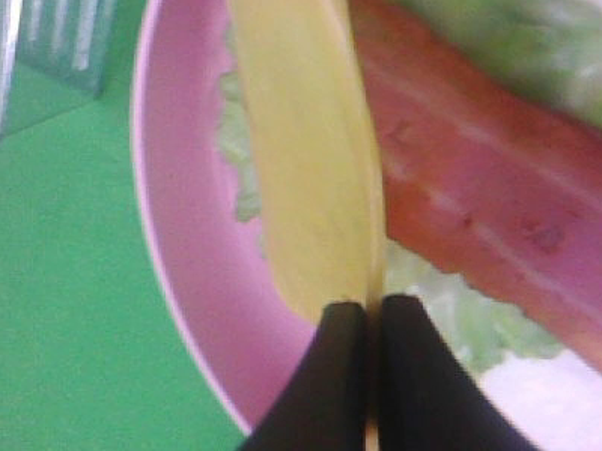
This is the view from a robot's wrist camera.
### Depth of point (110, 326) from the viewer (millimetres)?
293 mm from the camera.

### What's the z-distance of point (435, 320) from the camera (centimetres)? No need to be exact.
Around 19 cm.

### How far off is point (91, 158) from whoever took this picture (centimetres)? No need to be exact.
27 cm.

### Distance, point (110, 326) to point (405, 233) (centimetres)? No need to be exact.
approx 16 cm

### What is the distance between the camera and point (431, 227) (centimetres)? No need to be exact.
About 17 cm.

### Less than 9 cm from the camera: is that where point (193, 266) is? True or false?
false

